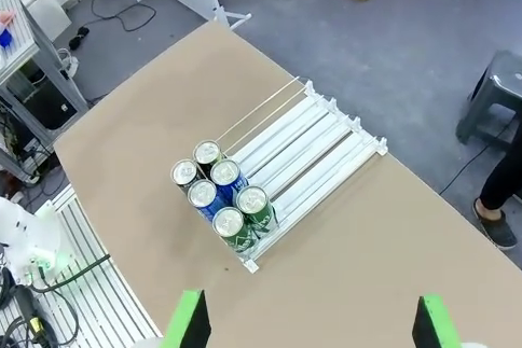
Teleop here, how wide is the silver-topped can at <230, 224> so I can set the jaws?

1.9 in wide.

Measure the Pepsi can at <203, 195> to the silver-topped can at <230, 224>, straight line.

The distance is about 3.0 in.

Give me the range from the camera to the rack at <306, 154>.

Estimated at 32.3 in.

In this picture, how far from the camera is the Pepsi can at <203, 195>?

Somewhere near 25.6 in.

